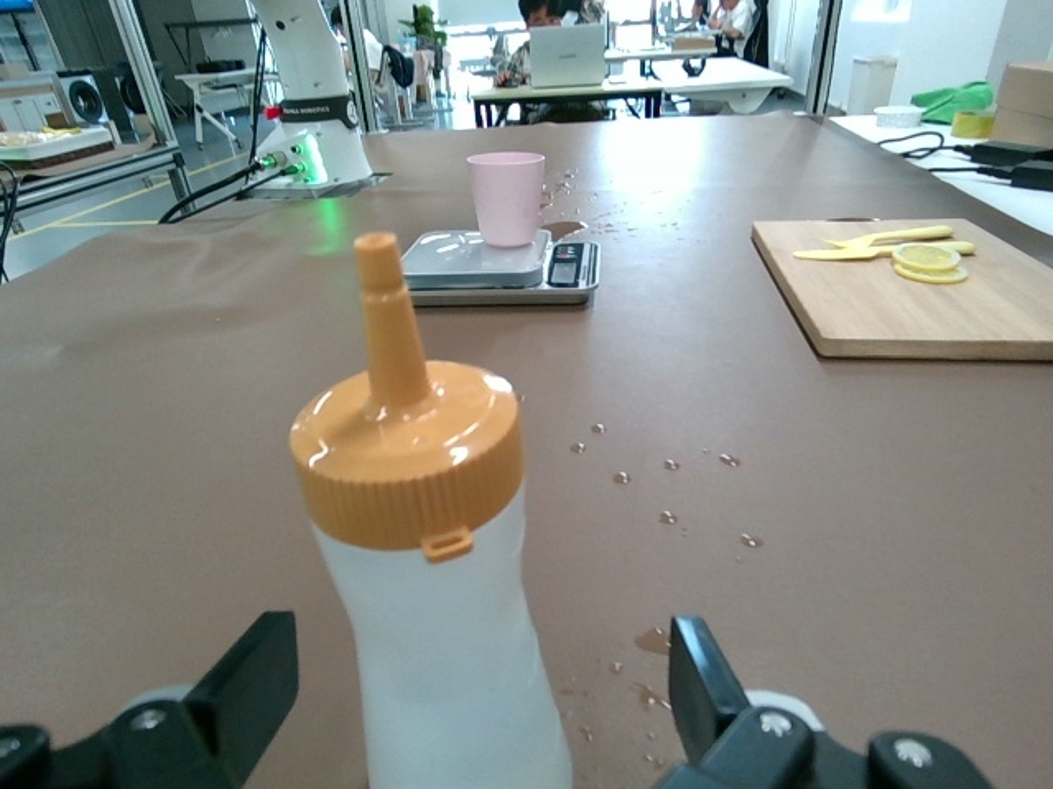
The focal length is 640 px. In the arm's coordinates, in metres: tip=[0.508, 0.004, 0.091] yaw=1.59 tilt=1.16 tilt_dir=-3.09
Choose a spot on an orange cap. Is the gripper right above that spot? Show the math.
Orange cap: at (407, 452)
Going straight down, the gripper lands at: (488, 628)
Error right in the image ~ -0.009 m
Error up in the image ~ -0.007 m (measured in the arm's xy plane; from this camera angle, the point appears above the landing spot)
Image right, in the arm's axes = (cos(yaw), sin(yaw)) = (cos(1.59), sin(1.59)) = (-0.019, 1.000)
Image up, in the arm's axes = (-sin(yaw), cos(yaw)) = (-1.000, -0.019)
Move = error right * image right + error up * image up = -0.009 * (-0.019, 1.000) + (-0.007) * (-1.000, -0.019) = (0.007, -0.009) m
Goal = tip + move = (0.508, 0.004) + (0.007, -0.009) = (0.515, -0.005) m
Length of the move = sqrt(0.007**2 + (-0.009)**2) = 0.011 m
Lined up (within 0.02 m)? 0.011 < 0.02, so yes
